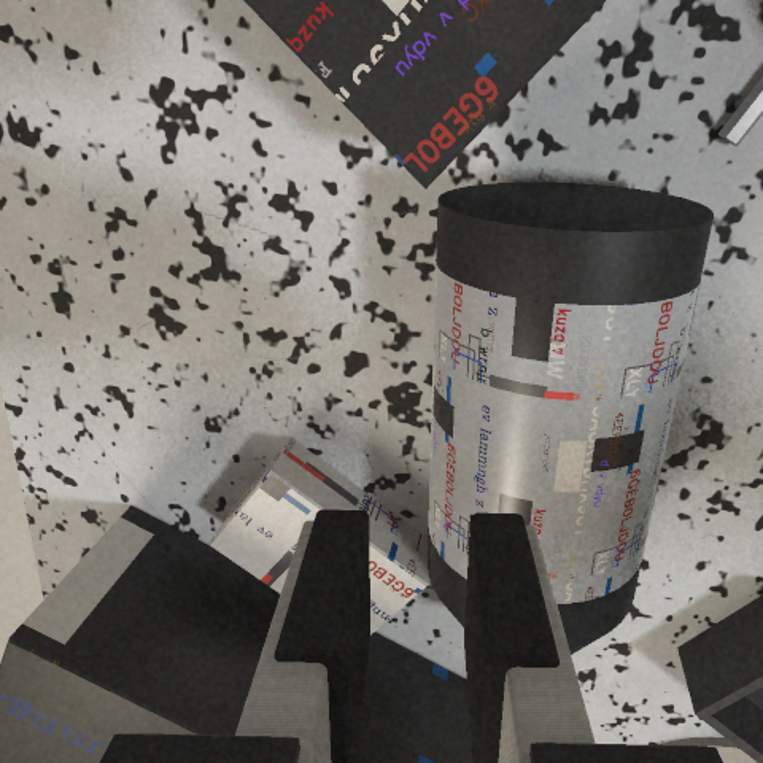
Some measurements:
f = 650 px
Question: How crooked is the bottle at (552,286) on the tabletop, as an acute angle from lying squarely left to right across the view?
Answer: 89°

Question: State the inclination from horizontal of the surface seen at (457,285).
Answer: 52°

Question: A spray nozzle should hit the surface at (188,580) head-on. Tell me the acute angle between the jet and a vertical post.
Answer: 90°

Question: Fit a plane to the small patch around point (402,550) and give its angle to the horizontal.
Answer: 90°

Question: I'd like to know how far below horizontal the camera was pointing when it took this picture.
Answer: 62°

